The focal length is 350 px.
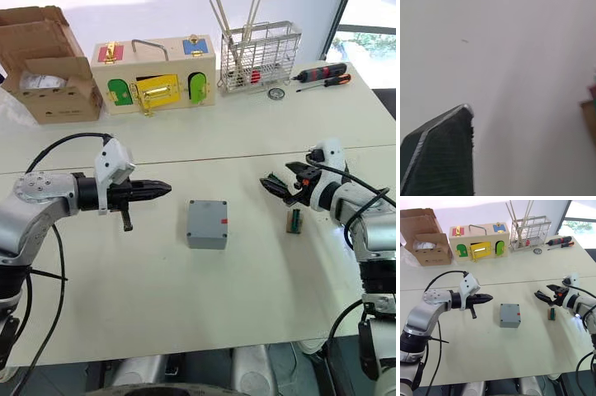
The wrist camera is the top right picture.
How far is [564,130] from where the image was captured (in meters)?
0.13

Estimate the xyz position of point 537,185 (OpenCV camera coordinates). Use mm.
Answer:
(14, 31, 123)

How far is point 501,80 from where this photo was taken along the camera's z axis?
15.5 cm

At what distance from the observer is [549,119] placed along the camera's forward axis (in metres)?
0.14

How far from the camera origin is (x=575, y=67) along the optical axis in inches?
5.67

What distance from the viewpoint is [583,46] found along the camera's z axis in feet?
0.49

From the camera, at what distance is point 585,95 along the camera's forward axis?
135mm

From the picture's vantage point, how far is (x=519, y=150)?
5.24 inches

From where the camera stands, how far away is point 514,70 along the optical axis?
0.15 metres

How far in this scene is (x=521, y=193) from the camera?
0.12 metres
